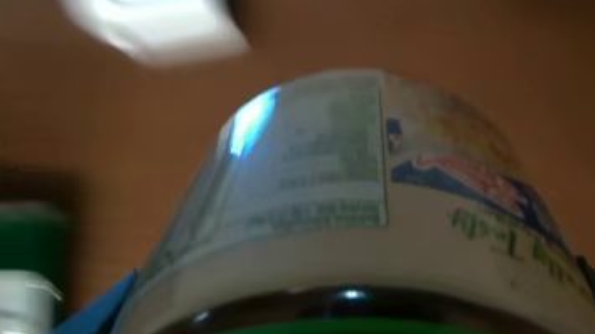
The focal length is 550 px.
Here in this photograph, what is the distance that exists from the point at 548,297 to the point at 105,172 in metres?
0.390

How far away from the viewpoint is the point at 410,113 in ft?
0.285

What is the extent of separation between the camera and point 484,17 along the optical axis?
0.352m

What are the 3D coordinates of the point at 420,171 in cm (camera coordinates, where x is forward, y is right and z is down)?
(7.6, 1.7, 0.1)

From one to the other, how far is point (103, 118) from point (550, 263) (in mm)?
395

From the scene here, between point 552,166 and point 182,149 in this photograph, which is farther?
point 182,149

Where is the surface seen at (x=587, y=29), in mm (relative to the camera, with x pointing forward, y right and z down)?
(334, 189, -89)

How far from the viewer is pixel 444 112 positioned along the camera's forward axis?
0.297 ft

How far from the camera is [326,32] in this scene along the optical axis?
0.380 metres

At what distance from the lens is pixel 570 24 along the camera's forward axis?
337mm

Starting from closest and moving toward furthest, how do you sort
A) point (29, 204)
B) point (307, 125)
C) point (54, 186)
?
1. point (307, 125)
2. point (29, 204)
3. point (54, 186)

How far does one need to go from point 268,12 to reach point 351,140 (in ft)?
1.087

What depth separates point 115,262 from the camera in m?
0.409

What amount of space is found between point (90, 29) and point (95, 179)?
0.117 m

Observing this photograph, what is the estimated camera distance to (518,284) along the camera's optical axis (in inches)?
2.55

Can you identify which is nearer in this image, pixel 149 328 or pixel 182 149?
pixel 149 328

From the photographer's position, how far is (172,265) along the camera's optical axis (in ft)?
0.247

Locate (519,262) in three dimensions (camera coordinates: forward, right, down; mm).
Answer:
(68, 28, 12)

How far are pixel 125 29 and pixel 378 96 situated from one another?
30.9 centimetres

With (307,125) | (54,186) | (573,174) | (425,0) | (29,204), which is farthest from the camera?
(54,186)

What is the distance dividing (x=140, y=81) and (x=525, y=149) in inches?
10.94

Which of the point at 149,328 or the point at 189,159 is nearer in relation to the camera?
the point at 149,328

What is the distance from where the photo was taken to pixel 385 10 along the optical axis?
37.0 cm
